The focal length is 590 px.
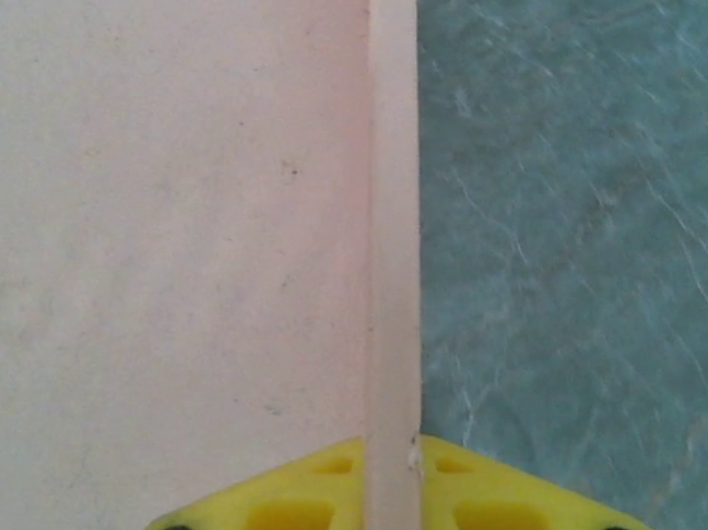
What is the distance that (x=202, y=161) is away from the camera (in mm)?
160

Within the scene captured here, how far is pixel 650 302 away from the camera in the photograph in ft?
0.55

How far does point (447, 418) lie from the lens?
16.1 centimetres

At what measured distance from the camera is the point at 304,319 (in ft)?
0.48

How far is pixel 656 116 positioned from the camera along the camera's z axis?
180mm

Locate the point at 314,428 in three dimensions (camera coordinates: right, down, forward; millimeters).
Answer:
(-9, 39, 142)

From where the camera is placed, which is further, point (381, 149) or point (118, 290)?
point (118, 290)

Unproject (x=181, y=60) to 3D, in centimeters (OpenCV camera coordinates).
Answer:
(-4.9, -5.8, 16.7)

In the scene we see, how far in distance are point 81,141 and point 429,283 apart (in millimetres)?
104

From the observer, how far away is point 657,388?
0.16m

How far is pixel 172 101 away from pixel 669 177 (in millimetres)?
150

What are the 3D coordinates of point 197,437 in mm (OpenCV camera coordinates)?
(-37, 41, 145)

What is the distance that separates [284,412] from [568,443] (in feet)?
0.26

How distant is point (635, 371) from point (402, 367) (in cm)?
12.2

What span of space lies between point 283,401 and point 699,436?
115mm

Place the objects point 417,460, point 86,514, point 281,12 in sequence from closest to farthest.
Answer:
point 417,460
point 86,514
point 281,12

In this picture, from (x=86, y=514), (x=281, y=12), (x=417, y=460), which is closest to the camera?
(x=417, y=460)

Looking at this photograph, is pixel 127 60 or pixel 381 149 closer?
pixel 381 149

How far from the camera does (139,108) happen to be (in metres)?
0.17

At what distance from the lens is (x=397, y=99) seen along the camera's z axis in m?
0.07

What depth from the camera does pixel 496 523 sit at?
0.235 ft

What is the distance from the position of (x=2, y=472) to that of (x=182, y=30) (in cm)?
12.4

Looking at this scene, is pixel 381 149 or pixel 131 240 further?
pixel 131 240
